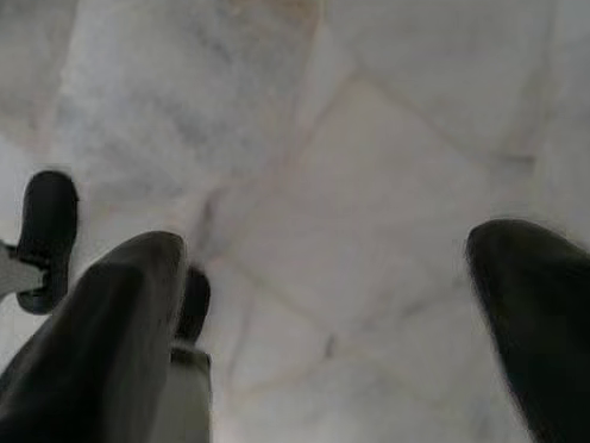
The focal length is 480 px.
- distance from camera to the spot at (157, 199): 63 centimetres
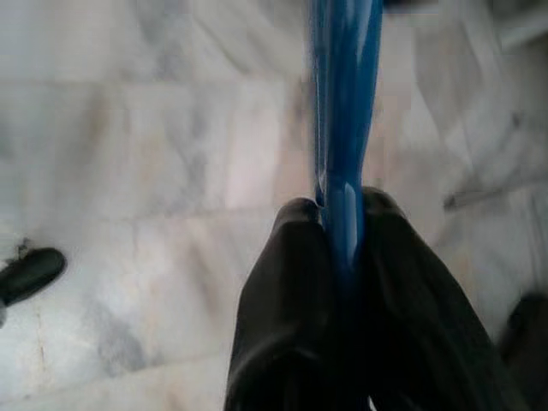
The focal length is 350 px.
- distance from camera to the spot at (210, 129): 77 centimetres
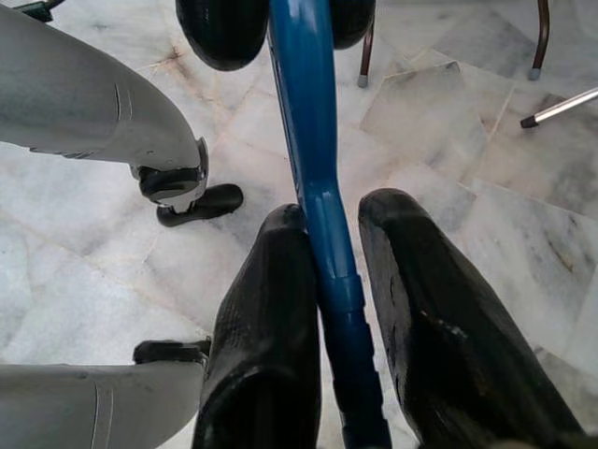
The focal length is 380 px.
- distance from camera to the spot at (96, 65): 28 centimetres
